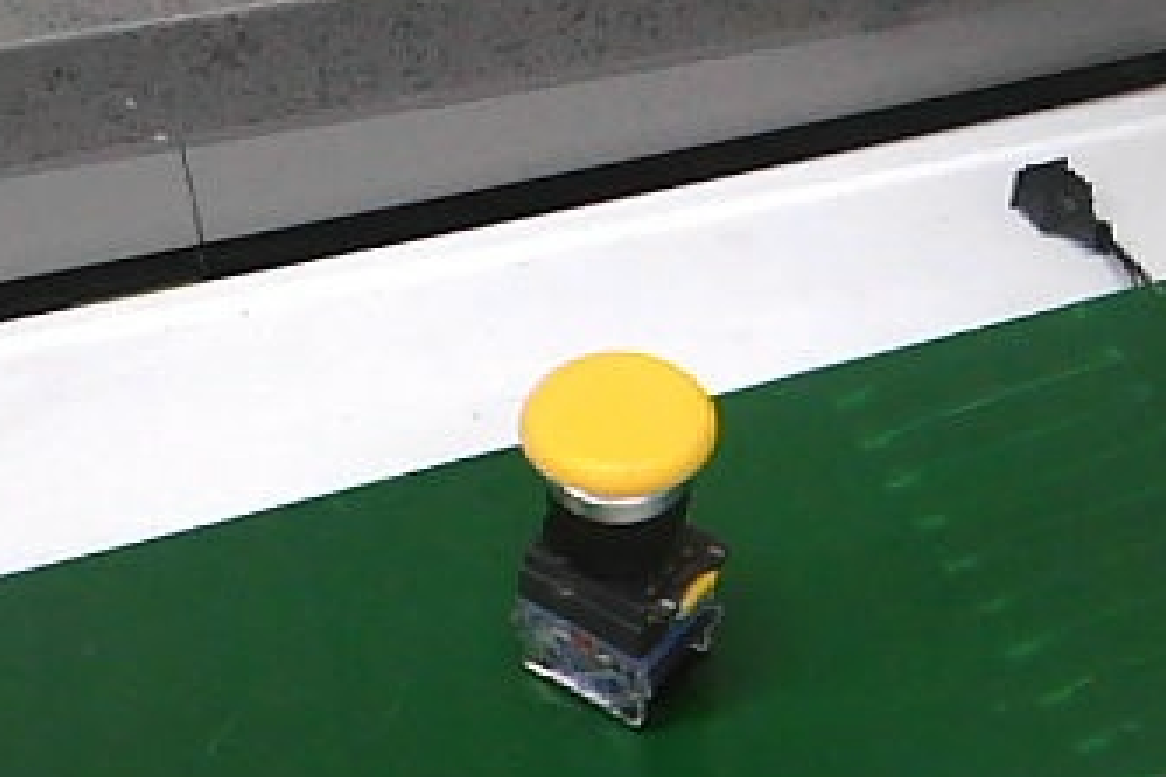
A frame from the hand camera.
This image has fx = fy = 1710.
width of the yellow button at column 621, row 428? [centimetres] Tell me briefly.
Around 3.5 cm, I'd say.
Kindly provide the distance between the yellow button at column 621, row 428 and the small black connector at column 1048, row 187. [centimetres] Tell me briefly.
Estimated: 34.4 cm.
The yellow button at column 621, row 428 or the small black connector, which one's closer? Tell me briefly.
The yellow button is nearer the lens.
